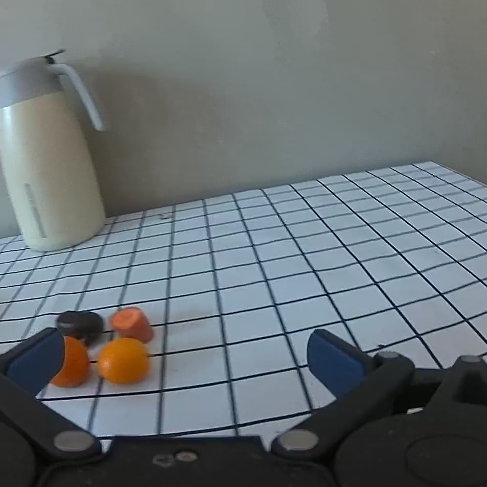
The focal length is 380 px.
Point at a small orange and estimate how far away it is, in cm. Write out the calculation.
Position in the image: (121, 359)
Edge pixels: (122, 337), (122, 384)
Apparent size = 384 - 337 = 47 px
Real size ≈ 3.2 cm
Distance = focal length * real size / apparent size = 380 * 3.2 / 47 = 25.9 cm
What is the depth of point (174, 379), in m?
0.253
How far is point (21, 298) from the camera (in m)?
0.407
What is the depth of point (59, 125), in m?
0.470
